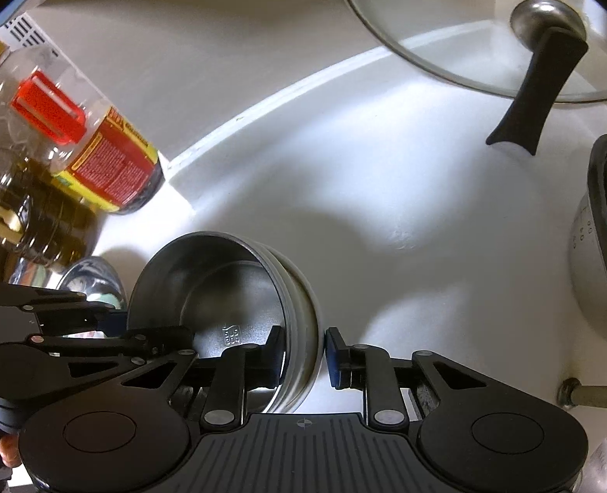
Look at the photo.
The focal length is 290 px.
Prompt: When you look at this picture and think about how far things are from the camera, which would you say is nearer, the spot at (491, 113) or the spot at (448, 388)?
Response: the spot at (448, 388)

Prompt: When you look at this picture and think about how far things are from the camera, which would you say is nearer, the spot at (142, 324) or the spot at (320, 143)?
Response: the spot at (142, 324)

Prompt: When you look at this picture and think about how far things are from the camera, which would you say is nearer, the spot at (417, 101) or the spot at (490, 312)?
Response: the spot at (490, 312)

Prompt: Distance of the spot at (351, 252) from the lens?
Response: about 9.2 inches

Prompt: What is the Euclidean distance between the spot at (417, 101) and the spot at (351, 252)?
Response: about 7.7 inches

